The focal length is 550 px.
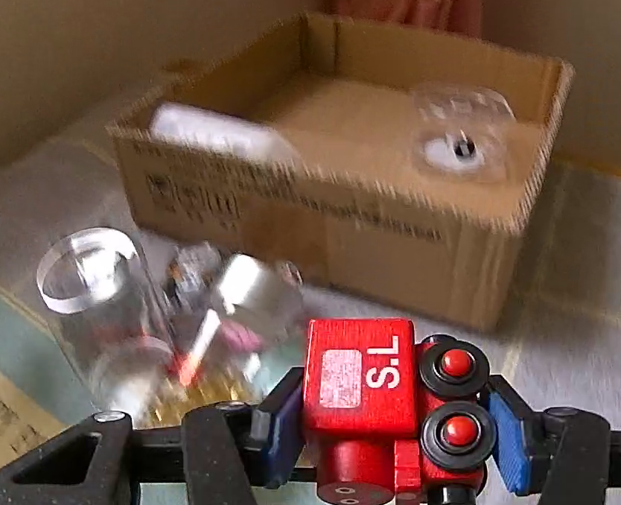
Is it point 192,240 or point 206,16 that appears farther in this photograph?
point 206,16

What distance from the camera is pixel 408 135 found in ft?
1.37

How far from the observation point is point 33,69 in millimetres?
487

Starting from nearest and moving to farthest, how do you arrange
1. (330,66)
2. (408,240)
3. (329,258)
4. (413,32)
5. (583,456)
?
(583,456) < (408,240) < (329,258) < (413,32) < (330,66)

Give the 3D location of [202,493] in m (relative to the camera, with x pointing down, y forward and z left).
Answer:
(0.033, 0.070, 0.016)

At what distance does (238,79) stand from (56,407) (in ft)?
0.92

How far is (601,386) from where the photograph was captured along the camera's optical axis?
25.6 cm

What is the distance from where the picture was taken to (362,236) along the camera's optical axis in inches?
11.02

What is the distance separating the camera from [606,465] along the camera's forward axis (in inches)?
2.70

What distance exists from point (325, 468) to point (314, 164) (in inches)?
10.91

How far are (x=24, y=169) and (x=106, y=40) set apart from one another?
0.667 ft

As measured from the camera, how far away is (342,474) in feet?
0.36

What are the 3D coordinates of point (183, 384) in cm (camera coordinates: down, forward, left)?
(5.5, 22.5, 5.4)

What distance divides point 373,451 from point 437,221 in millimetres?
158

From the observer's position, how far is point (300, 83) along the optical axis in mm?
489

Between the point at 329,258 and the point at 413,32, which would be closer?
the point at 329,258

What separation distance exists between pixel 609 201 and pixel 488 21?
2.421 ft

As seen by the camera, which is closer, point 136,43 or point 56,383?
point 56,383

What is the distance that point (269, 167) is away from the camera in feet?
0.92

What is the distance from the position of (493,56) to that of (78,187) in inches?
13.65

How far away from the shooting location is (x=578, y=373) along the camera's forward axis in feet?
0.87

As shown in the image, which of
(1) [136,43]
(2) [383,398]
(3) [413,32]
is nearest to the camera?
(2) [383,398]

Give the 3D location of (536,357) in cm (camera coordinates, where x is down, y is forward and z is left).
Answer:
(5.6, 27.4, -11.9)
